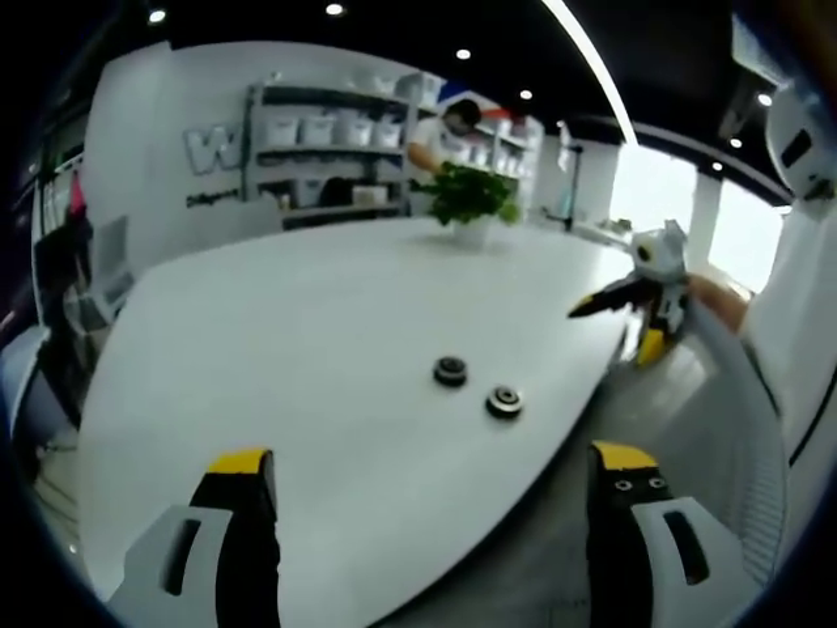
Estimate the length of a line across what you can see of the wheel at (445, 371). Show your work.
Real size: about 3.9 cm
Edge pixels: (433, 371), (466, 371)
Size in pixels = 466 - 433 = 33 px
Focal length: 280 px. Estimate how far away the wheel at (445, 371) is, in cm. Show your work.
Distance from the camera = focal length * real size / size in pixels = 280 * 3.9 / 33 = 33.1 cm
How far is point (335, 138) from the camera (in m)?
1.888
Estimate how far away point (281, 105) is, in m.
1.722
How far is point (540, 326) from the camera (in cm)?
48.4
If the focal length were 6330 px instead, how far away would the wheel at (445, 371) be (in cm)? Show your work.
Distance from the camera = focal length * real size / size in pixels = 6330 * 3.9 / 33 = 748.1 cm
